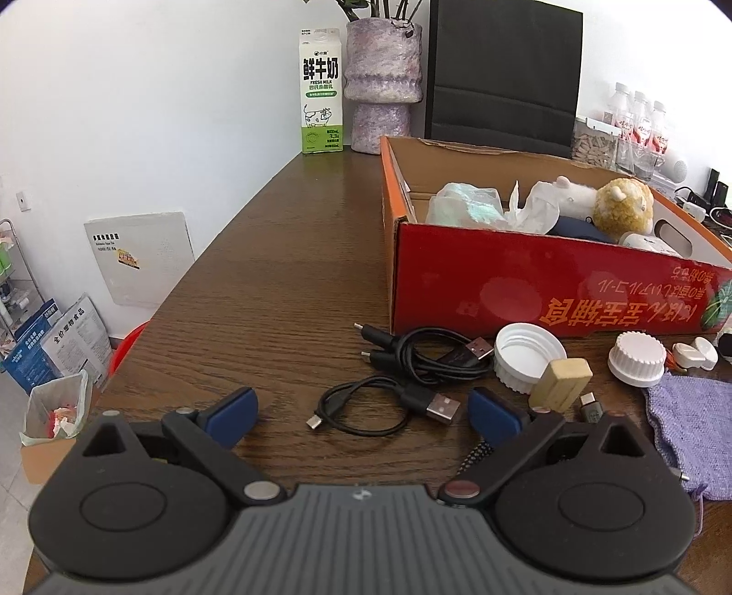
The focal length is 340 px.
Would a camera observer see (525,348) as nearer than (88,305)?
Yes

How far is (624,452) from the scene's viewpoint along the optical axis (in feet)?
0.23

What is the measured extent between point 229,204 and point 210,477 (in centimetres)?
78.5

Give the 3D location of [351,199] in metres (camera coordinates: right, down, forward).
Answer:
(-0.013, -0.121, 0.372)

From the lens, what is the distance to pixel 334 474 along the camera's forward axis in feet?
0.43

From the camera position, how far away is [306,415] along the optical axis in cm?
15.5

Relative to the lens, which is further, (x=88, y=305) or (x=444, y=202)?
(x=88, y=305)

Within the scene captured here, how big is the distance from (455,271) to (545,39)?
1.748 feet

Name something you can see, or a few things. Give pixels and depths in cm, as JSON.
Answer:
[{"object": "wooden block", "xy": [561, 382], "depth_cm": 13.1}, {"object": "vase", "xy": [382, 87], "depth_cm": 45.6}, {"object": "white lid", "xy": [526, 353], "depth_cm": 16.3}, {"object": "milk carton", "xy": [321, 92], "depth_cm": 49.1}, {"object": "ribbed white cap", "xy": [638, 357], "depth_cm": 14.8}, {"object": "red cardboard box", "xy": [549, 293], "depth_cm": 16.6}]

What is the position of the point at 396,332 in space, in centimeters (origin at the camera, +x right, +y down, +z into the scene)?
(1.9, 1.4, 18.9)

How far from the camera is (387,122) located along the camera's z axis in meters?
0.51

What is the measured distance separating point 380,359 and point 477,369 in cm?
4.9

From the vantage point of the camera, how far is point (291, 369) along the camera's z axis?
178mm

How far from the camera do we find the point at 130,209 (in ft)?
2.50

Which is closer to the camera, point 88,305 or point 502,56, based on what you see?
point 502,56

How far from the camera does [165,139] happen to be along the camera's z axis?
0.64m

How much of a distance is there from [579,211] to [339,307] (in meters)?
0.27

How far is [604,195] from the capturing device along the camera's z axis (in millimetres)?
252
